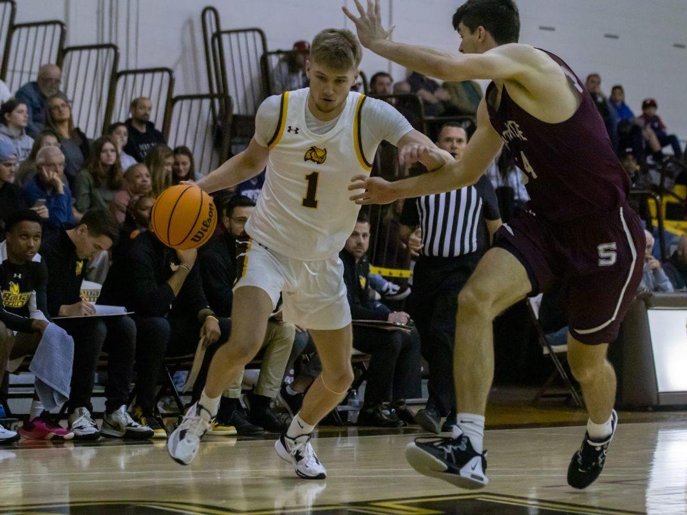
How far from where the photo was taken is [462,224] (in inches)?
468

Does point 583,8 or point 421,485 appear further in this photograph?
point 583,8

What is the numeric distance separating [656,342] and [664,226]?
26.8 ft

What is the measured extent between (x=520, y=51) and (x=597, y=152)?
575 mm

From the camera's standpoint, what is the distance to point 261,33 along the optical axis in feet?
66.5

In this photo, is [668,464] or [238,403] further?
[238,403]

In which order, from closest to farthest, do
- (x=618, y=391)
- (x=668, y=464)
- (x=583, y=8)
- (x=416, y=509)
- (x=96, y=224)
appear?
(x=416, y=509) < (x=668, y=464) < (x=96, y=224) < (x=618, y=391) < (x=583, y=8)

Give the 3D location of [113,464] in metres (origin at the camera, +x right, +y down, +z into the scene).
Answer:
(-1.16, 1.04, 8.68)

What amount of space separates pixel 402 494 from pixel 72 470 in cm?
208

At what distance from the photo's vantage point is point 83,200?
46.9ft

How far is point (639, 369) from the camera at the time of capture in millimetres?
14623

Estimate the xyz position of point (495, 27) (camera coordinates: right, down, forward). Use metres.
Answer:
(0.62, -0.94, 7.04)

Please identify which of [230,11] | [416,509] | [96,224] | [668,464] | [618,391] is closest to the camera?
[416,509]

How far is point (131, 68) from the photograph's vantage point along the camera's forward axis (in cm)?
1970

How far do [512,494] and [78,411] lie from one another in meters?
4.58

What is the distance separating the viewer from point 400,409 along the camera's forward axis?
43.0 feet

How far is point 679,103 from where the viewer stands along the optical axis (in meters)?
28.1

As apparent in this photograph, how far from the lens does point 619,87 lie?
24.9 metres

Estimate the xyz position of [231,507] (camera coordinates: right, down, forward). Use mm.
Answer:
(-405, 904, 6227)

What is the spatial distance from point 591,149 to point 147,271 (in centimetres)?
549

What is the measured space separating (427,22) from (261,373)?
40.4 ft

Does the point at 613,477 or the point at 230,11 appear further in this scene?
the point at 230,11

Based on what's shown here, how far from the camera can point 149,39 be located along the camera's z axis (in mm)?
19908
